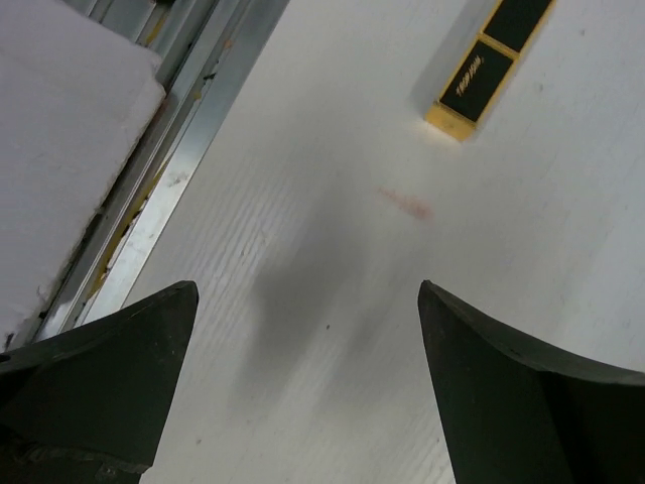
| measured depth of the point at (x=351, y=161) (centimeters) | 20.1 |
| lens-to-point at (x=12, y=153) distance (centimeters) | 20.7 |
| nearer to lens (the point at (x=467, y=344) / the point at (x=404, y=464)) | point at (x=467, y=344) |
